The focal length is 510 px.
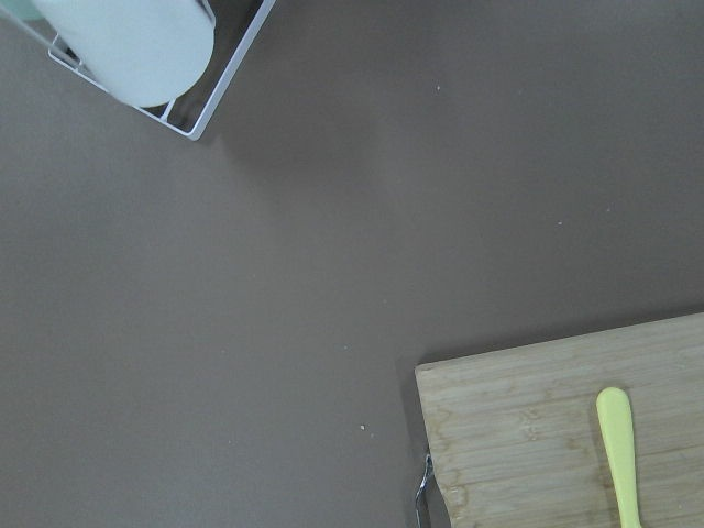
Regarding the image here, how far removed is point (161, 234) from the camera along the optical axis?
39.7 centimetres

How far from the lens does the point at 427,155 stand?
1.261ft

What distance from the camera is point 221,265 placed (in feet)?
1.289

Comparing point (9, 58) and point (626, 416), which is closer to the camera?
point (626, 416)

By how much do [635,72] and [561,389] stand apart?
0.782 ft

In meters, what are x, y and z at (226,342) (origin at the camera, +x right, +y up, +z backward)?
(-0.097, -0.058, -0.391)

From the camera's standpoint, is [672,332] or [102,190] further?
[102,190]

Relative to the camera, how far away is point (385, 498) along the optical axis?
0.380 metres

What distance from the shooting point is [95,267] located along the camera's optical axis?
40.0cm

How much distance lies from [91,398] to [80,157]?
0.620 ft

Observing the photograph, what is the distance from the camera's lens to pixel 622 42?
376 millimetres

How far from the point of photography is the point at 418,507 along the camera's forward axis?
0.377 metres

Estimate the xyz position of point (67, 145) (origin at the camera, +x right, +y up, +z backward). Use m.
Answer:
(-0.225, 0.096, -0.404)

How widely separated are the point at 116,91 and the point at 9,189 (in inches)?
6.99

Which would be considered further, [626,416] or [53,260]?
[53,260]

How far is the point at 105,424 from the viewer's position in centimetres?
39.6

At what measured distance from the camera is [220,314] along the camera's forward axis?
1.287ft

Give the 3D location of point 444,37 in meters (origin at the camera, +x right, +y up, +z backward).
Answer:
(0.070, 0.173, -0.386)

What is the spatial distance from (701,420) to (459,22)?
0.333 meters

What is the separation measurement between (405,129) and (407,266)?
104 mm

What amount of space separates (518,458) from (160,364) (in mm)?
274
